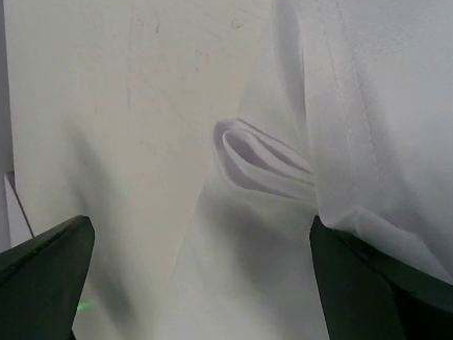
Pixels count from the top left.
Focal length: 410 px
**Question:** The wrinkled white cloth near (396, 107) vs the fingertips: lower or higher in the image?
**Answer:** Higher

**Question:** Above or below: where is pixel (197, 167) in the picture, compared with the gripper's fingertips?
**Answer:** Above

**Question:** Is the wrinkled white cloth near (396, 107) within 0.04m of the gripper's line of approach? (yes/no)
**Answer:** No

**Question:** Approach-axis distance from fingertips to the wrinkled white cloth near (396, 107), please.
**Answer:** 0.7cm

